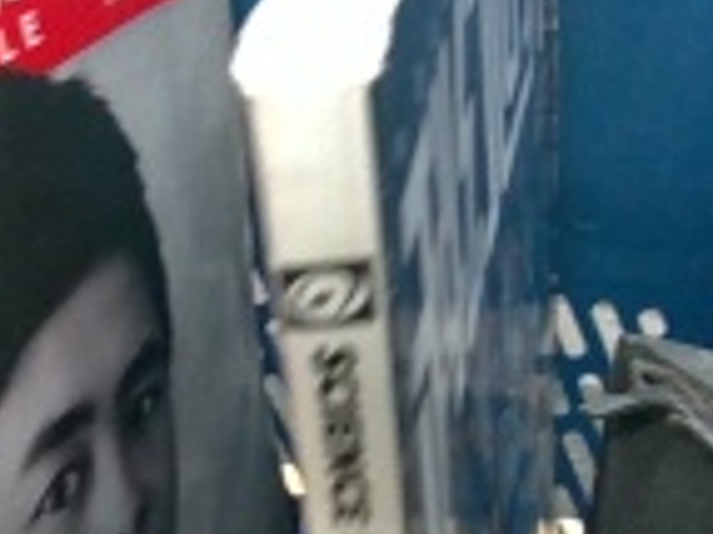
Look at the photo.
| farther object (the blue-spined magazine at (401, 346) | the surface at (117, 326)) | surface at (117, 326) |
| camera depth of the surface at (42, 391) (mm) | 197 |
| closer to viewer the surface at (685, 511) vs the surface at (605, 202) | surface at (685, 511) |
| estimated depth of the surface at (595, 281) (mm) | 281 |
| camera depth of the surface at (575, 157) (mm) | 265 |
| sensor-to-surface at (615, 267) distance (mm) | 278 |
